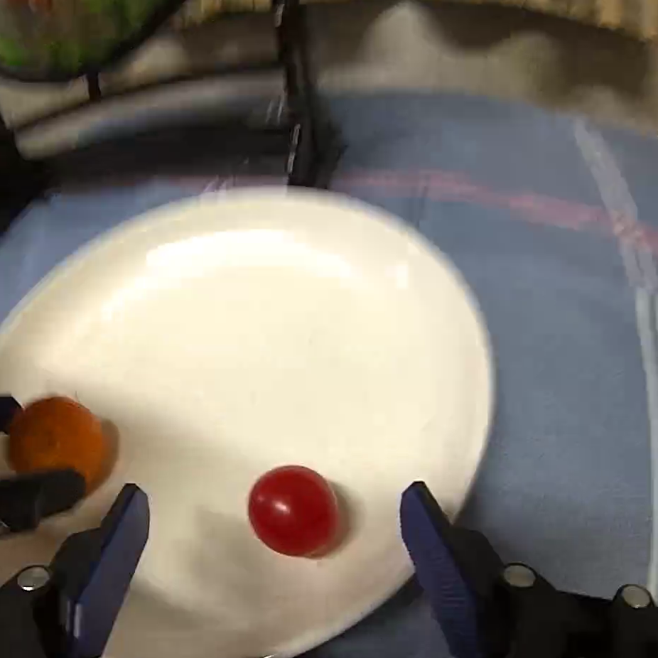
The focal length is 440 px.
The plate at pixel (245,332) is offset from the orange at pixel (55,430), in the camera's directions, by 3 inches to the right, 2 inches up and 2 inches forward.
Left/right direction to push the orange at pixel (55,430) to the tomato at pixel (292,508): right.
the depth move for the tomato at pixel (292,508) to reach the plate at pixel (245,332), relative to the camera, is farther
